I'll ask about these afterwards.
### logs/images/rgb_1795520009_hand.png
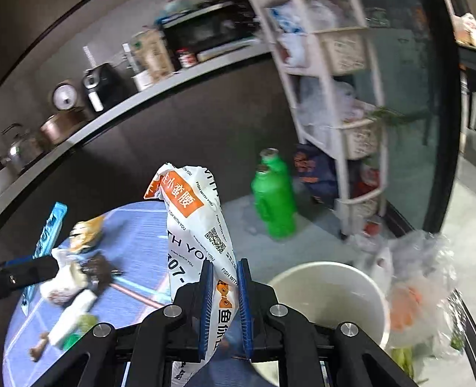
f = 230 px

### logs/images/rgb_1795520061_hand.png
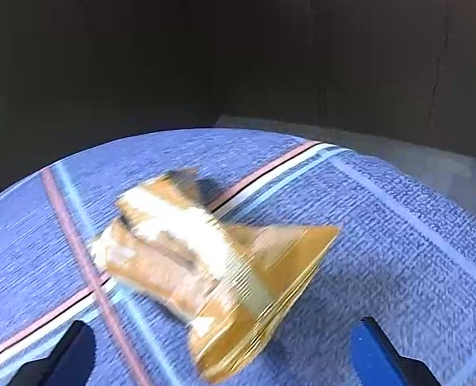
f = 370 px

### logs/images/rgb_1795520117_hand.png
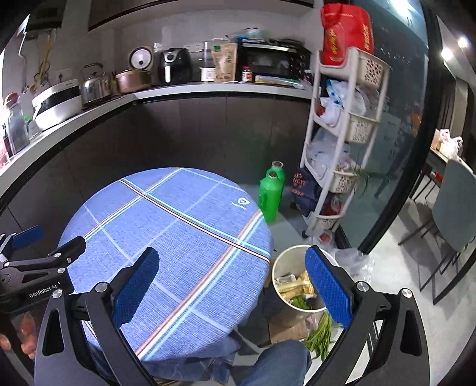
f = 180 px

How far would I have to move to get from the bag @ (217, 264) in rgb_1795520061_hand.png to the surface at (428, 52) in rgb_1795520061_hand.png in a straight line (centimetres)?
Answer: 82.4 centimeters
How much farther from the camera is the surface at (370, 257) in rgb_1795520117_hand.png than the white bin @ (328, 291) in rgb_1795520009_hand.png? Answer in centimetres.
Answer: 35.9 centimeters
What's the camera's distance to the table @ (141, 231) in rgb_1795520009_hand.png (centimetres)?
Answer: 39.0 centimeters
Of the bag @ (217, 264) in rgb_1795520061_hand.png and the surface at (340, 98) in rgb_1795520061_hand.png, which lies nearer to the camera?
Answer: the bag @ (217, 264) in rgb_1795520061_hand.png
